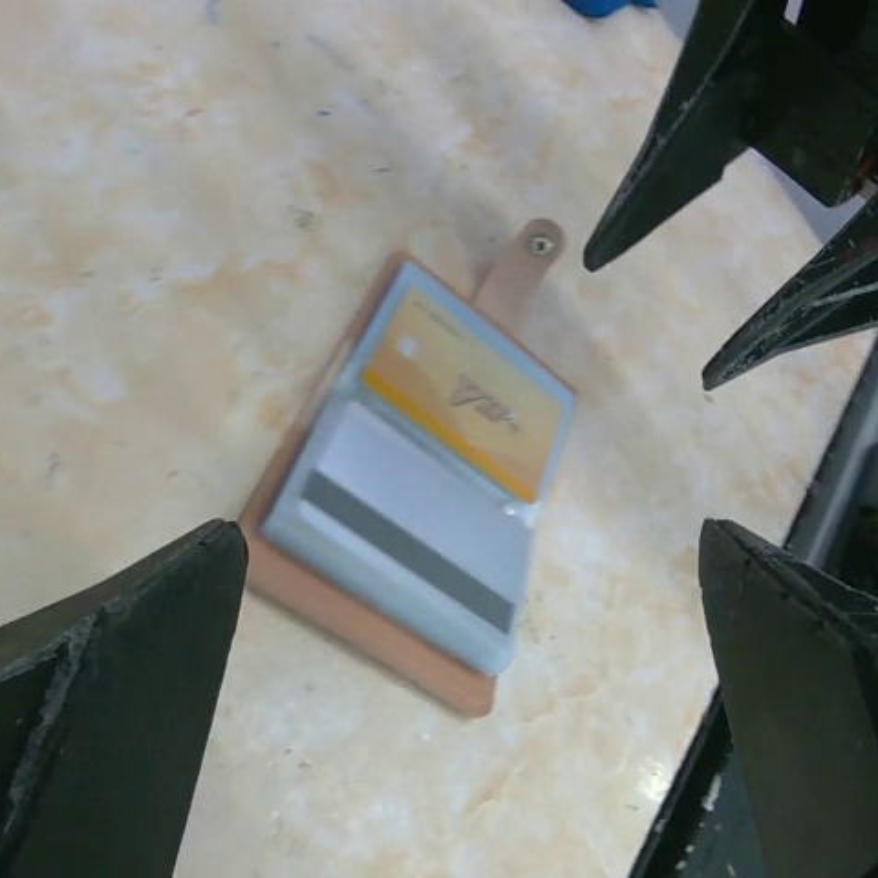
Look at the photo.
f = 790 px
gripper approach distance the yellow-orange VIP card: 0.137 m
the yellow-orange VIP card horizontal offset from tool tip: Left by 0.009 m
